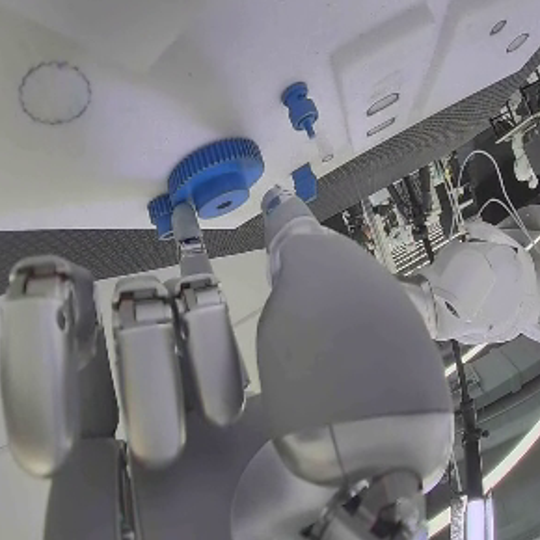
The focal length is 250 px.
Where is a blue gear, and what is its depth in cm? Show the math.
Position in the image: (218, 175)
Edge pixels: (171, 202), (261, 157)
Span in pixels = √((261 - 171)² + (202 - 157)²) = 101 px
True span ≈ 5.5 cm
Depth = focal length × true span / span in pixels = 250 × 5.5 / 101 = 13.6 cm
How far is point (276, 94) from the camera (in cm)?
11.0
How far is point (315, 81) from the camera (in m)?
0.11
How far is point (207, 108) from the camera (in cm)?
10.1
